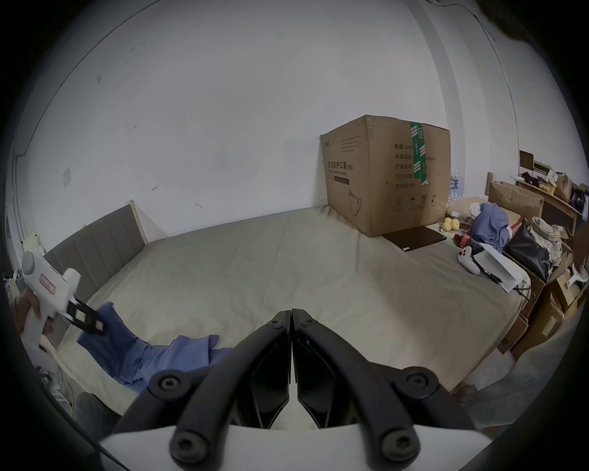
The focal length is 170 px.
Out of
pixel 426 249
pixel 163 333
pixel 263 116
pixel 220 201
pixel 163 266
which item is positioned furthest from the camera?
pixel 220 201

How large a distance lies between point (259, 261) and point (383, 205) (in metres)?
0.55

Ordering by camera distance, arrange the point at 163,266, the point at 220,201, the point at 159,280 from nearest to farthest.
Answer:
the point at 159,280, the point at 163,266, the point at 220,201

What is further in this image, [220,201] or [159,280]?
[220,201]

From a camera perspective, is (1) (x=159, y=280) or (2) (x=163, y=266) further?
(2) (x=163, y=266)

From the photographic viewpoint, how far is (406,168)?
59.5cm

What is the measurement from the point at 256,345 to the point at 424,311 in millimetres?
438

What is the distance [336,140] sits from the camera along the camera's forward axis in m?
0.82

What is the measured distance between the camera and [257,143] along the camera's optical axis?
1021 mm

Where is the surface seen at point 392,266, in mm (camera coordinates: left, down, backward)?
(-315, 97, -502)

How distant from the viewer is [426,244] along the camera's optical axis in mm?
573

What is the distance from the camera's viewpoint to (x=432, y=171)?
0.61 meters

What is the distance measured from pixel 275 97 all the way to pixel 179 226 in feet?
3.75

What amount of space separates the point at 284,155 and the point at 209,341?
1093 millimetres

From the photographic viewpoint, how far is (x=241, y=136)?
98.5 cm

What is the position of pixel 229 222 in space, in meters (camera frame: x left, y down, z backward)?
(0.459, -0.093, -1.170)

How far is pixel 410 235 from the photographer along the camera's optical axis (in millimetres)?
655

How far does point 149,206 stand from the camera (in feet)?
3.40

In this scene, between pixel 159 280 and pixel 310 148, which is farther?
pixel 310 148

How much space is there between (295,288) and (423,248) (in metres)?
0.51

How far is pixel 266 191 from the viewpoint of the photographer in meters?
1.16

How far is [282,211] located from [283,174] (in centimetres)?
25.7

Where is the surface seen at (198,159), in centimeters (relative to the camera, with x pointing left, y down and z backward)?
(65.1, -51.5, -99.4)
